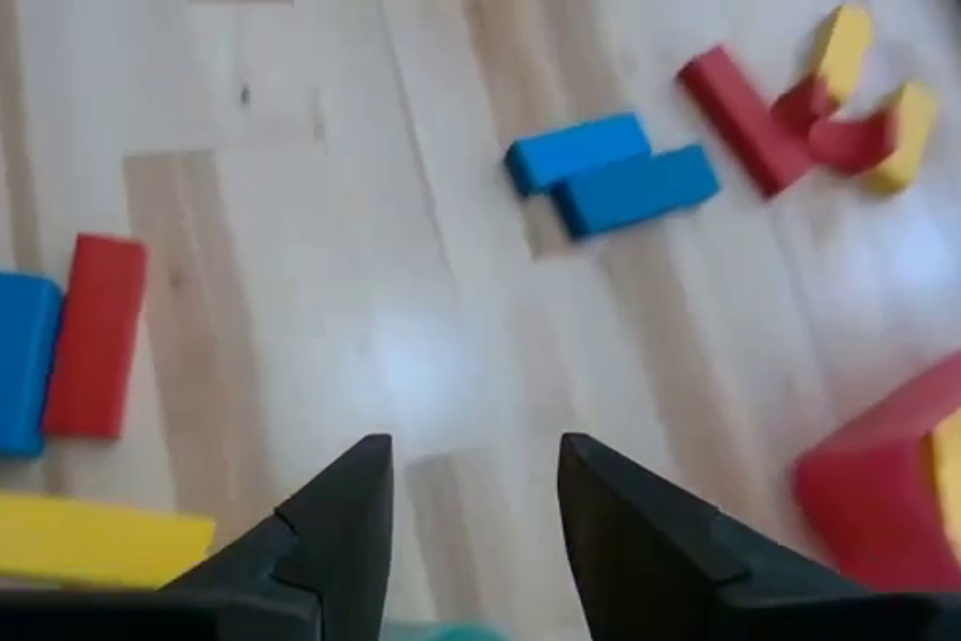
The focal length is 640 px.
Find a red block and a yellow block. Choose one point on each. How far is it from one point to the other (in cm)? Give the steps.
Red block: at (84, 410), depth ≈ 22.4 cm
Yellow block: at (846, 36), depth ≈ 39.0 cm
Offset in the image plane ≈ 44.2 cm
Depth offset = 39.0 - 22.4 = 16.6 cm
Distance = √(offset in the image plane² + depth offset²) = √(44.2² + 16.6²) = 47.2 cm
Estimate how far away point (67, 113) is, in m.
0.261
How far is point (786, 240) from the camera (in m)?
0.357
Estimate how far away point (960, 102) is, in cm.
43.1
